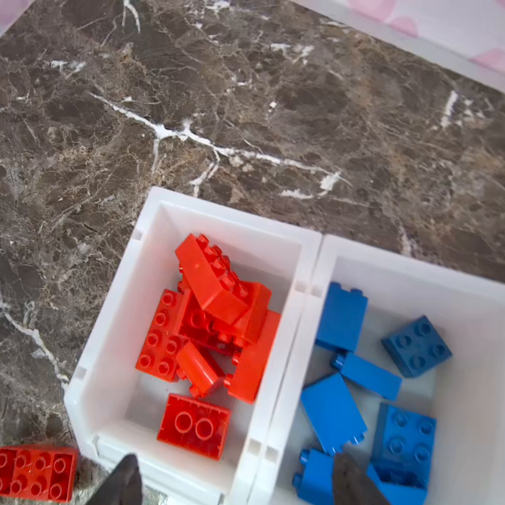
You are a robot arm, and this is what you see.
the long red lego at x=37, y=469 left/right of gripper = Left
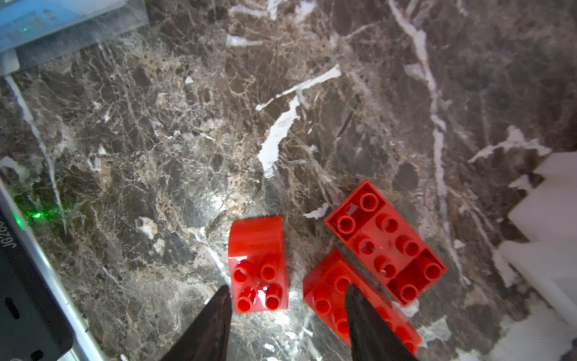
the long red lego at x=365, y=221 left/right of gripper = Right
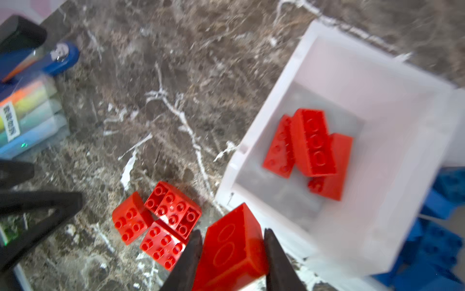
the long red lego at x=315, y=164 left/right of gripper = Right
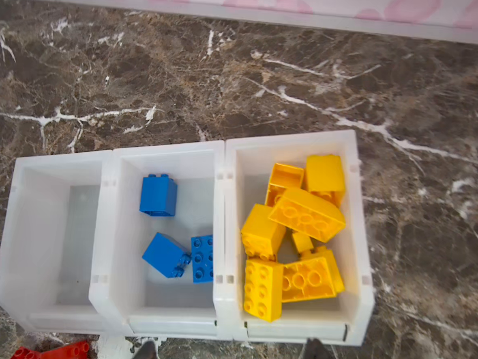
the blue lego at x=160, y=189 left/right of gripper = Left
